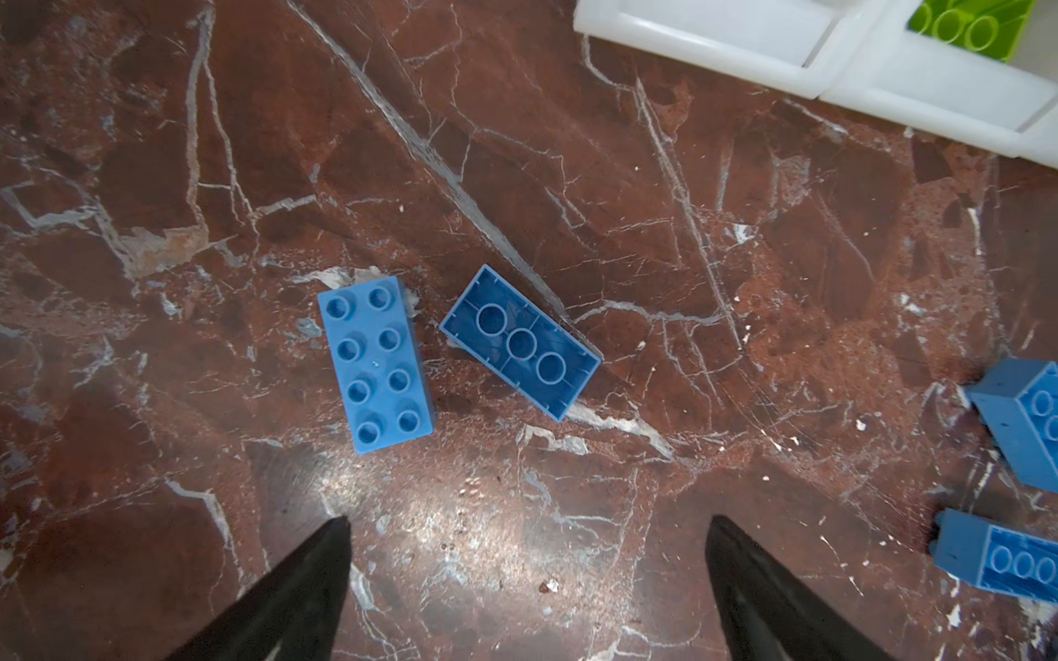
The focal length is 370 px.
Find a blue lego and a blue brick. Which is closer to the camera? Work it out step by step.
Blue lego: at (494, 322), depth ≈ 15.9 cm
Blue brick: at (967, 552), depth ≈ 19.9 cm
Comparison: 15.9 < 19.9
Closer to the camera: blue lego
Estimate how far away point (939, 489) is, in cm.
21.7
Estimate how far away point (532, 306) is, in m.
0.158
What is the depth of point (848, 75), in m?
0.165
